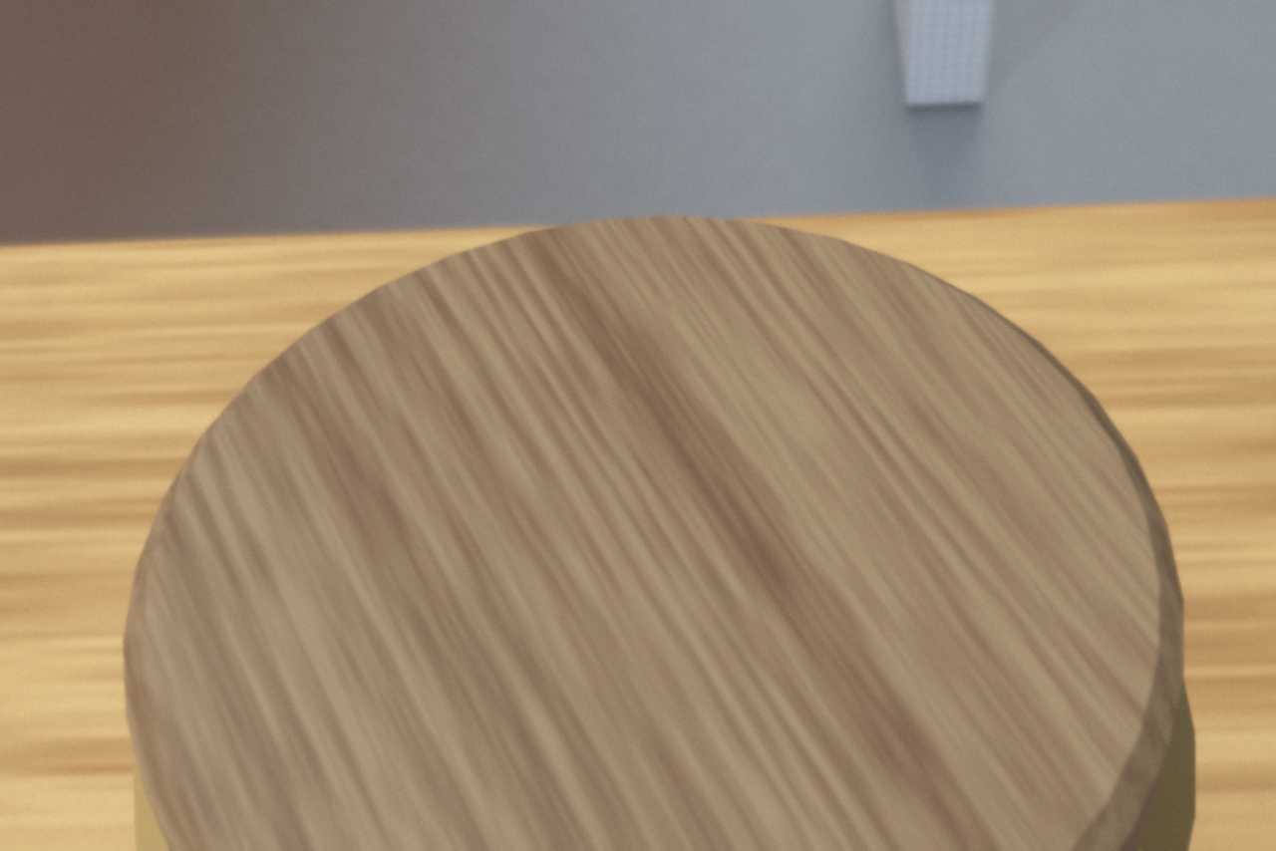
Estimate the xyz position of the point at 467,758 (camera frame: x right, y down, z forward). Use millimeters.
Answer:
(-12, 23, 148)

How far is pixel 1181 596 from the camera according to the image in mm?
156

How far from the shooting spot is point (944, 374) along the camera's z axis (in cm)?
16.9

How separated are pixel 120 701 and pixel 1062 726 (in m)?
0.22

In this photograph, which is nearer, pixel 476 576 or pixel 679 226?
pixel 476 576

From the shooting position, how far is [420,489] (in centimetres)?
16.4

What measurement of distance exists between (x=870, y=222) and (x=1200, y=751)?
122 millimetres

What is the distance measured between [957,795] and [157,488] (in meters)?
0.24

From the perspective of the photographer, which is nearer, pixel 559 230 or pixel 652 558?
pixel 652 558

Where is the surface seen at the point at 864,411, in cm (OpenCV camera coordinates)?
(1.8, -0.1, 16.7)

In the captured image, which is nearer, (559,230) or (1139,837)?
(1139,837)

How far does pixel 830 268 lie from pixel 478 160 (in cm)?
165.7

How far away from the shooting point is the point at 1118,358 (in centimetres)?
37.1

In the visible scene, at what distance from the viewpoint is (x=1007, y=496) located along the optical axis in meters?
0.16

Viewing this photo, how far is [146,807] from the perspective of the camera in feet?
0.55

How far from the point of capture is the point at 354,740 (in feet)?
0.49

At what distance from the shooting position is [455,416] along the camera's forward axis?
0.554ft

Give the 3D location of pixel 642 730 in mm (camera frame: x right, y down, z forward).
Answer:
(0, 21, 149)

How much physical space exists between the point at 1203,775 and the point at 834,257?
16.8cm

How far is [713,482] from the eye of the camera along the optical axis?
163 mm
